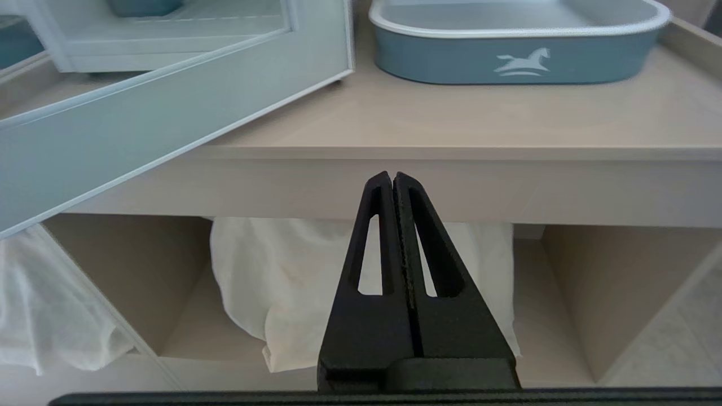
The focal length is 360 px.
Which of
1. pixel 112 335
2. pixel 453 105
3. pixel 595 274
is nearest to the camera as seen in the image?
pixel 453 105

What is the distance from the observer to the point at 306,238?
0.58 metres

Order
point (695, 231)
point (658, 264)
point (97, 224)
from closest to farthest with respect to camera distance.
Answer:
point (695, 231) → point (658, 264) → point (97, 224)

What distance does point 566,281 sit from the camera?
0.74 m

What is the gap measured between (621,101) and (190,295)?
837 millimetres

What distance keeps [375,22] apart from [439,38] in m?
0.08

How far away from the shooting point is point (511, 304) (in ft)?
2.21

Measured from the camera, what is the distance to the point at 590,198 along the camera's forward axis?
1.194ft

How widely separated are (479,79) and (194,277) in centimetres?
73.0

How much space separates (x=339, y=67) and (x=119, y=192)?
0.928ft

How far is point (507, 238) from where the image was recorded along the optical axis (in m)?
0.59

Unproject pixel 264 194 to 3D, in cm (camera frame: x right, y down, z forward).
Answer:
(-10.3, -0.8, 39.2)

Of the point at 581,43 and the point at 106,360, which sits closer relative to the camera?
the point at 581,43

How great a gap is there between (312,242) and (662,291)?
1.618 ft

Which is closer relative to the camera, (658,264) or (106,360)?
(658,264)

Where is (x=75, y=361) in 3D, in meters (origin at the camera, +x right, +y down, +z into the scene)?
(-0.571, 0.321, 0.730)

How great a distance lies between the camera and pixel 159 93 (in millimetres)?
287

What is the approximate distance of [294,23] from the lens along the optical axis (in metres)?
0.35

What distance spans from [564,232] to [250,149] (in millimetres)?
672

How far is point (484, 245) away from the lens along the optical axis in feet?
1.86

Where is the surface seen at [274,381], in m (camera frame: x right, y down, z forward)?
(-0.172, 0.356, 0.724)

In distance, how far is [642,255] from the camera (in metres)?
0.52

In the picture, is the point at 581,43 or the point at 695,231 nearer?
the point at 581,43
